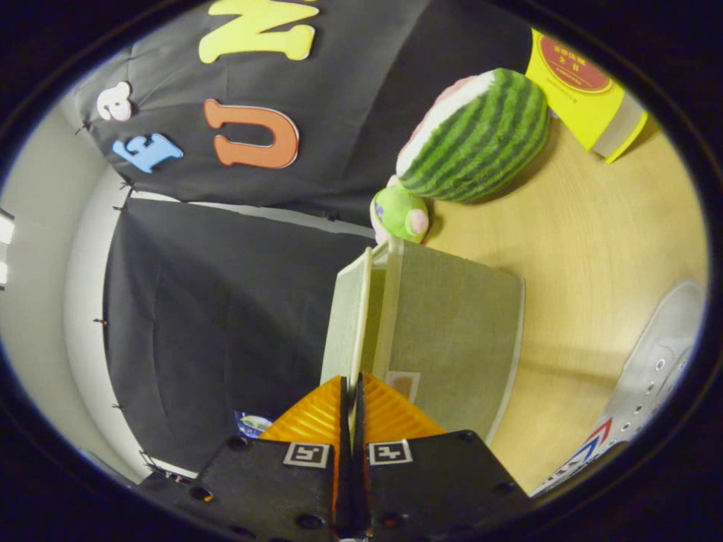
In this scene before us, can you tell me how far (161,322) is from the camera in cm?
80.6

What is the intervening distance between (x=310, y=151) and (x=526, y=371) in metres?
0.760

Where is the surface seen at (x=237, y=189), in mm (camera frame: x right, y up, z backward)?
(-508, 393, -859)

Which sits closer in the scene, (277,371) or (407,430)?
(407,430)

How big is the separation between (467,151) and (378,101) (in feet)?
1.090

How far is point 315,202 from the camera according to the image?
92.2 centimetres

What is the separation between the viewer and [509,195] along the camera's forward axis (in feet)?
0.923

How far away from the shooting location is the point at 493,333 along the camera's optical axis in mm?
206

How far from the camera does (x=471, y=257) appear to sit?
1.167 ft

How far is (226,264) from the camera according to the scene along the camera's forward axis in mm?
913

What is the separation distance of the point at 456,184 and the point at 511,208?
9.0 centimetres

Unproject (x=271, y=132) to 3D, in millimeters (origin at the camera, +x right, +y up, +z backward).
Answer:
(-248, 454, -547)

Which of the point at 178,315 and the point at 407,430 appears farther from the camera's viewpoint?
the point at 178,315

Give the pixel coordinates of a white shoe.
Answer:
(649, 376)

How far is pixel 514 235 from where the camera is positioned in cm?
27.1

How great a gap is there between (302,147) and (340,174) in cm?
16.5

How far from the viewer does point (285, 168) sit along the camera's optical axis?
2.361 ft

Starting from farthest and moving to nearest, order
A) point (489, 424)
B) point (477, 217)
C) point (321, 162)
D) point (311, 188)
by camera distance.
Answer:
point (311, 188) > point (321, 162) > point (477, 217) > point (489, 424)
